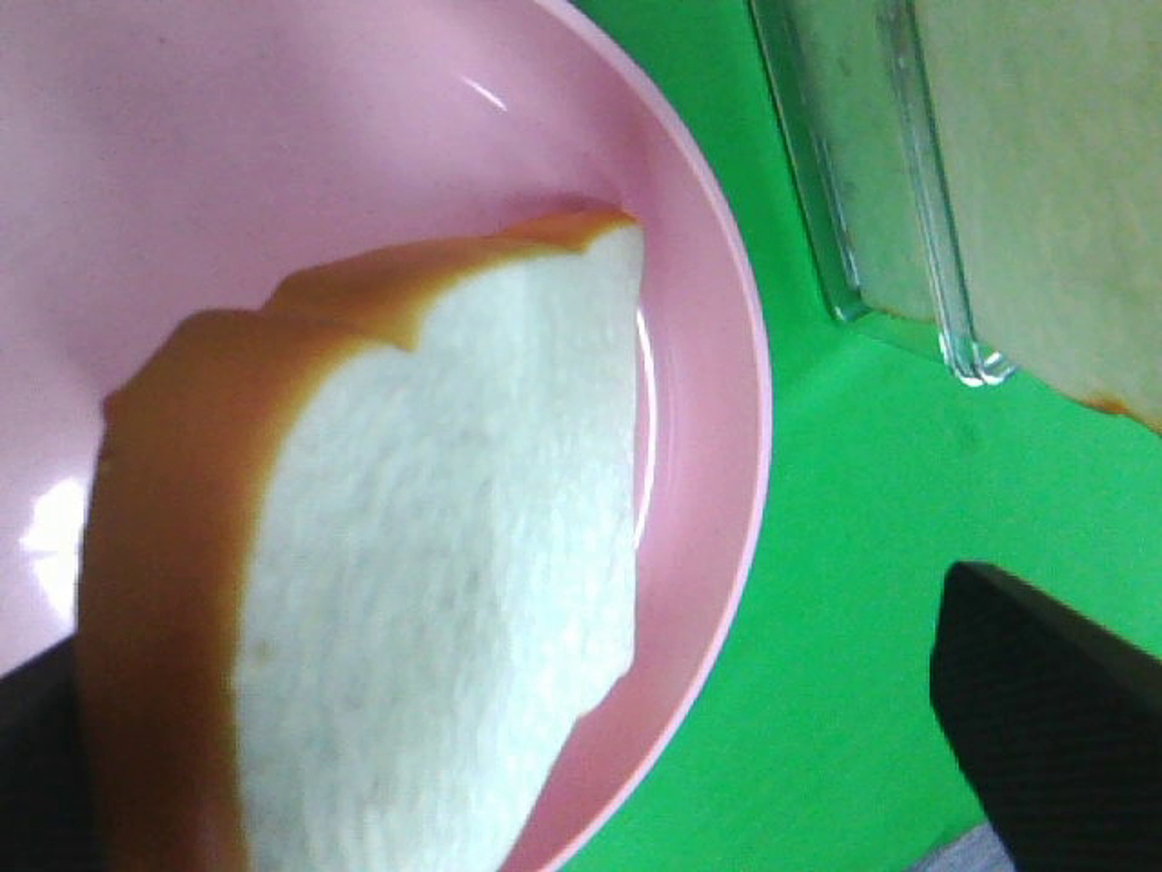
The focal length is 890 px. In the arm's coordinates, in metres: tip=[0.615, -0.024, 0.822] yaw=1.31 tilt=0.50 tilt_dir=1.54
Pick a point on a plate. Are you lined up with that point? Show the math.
Plate: at (200, 149)
Where the gripper would land: (393, 458)
Error right in the image ~ -0.033 m
Error up in the image ~ 0.062 m
Image right, in the arm's axes = (cos(yaw), sin(yaw)) = (cos(1.31), sin(1.31)) = (0.258, 0.966)
Image up, in the arm's axes = (-sin(yaw), cos(yaw)) = (-0.966, 0.258)
Move = error right * image right + error up * image up = -0.033 * (0.258, 0.966) + 0.062 * (-0.966, 0.258) = (-0.068, -0.016) m
New position = tip + move = (0.615, -0.024) + (-0.068, -0.016) = (0.547, -0.040) m
Length of the move = sqrt((-0.068)**2 + (-0.016)**2) = 0.070 m
Lined up (within 0.02 m)? 0.070 >= 0.02, so no
